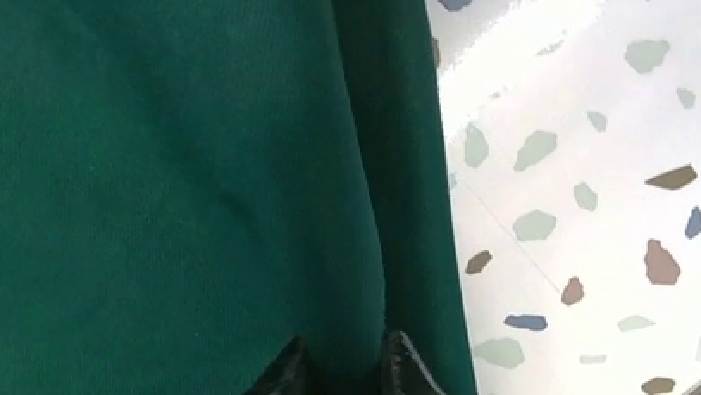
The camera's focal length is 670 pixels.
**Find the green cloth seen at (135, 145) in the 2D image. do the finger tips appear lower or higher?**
lower

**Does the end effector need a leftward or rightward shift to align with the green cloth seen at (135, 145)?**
left

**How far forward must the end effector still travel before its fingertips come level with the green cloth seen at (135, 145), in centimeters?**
about 5.3 cm

